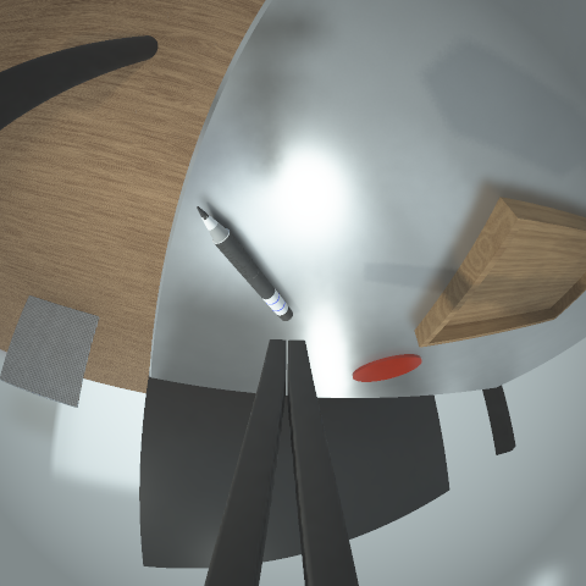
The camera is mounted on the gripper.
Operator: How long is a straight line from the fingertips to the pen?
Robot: My estimate: 5.6 cm.
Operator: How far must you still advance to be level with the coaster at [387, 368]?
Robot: Estimated 13.3 cm.
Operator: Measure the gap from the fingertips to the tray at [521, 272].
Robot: The tray is 21.5 cm away.
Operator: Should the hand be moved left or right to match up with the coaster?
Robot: I'd say right.
